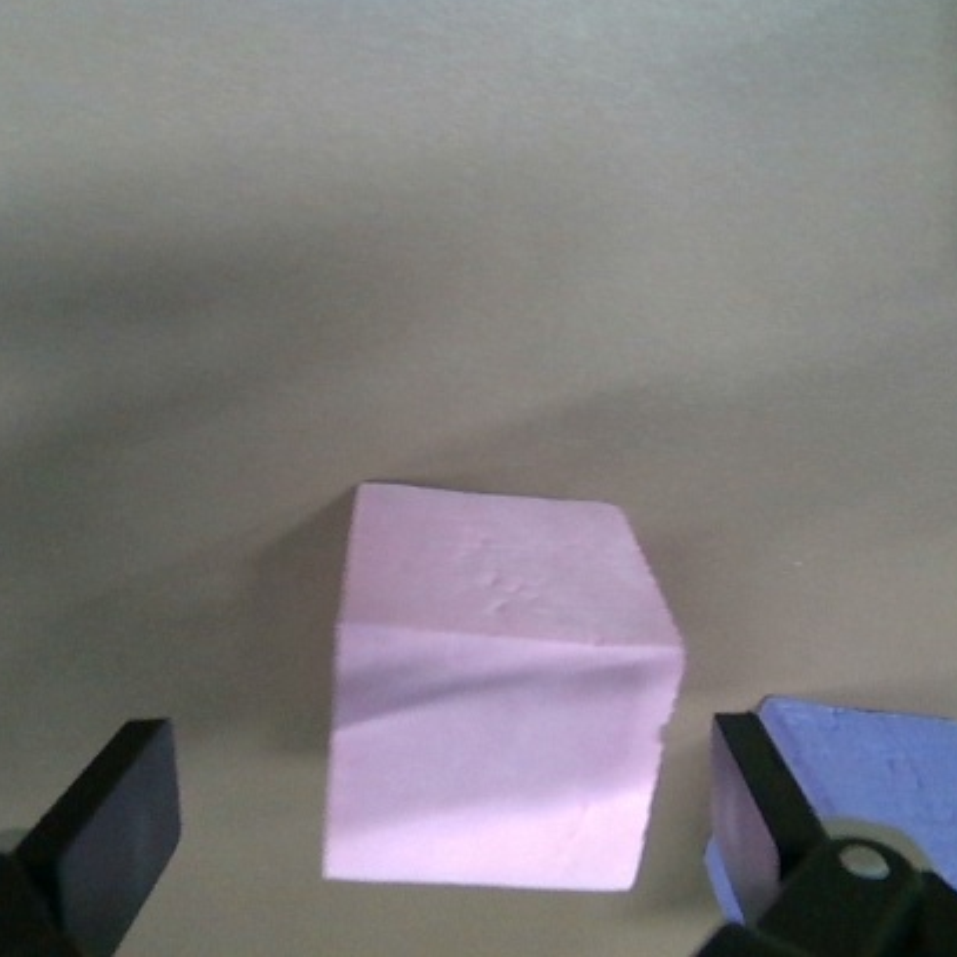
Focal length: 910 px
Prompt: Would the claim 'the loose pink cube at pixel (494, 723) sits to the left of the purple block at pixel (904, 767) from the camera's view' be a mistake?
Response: no

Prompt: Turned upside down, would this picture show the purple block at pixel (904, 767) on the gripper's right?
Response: no

